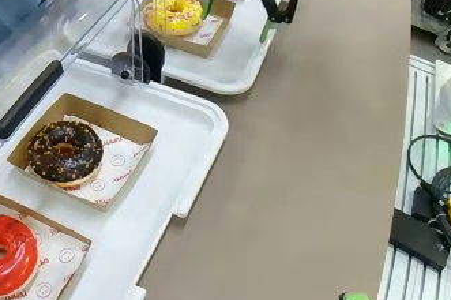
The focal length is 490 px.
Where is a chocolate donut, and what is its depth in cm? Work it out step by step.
Pixel: (67, 150)
Edge pixels: (29, 154), (102, 154)
Size in the image = 102 - 29 = 73 px
True size ~ 8.9 cm
Depth = focal length * true size / size in the image = 490 * 8.9 / 73 = 59.7 cm
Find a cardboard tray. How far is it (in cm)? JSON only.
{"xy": [70, 104], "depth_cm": 63.8}
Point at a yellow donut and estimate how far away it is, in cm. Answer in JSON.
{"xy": [173, 14], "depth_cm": 75.4}
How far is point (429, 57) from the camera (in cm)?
221.4
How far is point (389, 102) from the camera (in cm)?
71.4
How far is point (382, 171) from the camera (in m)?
0.634
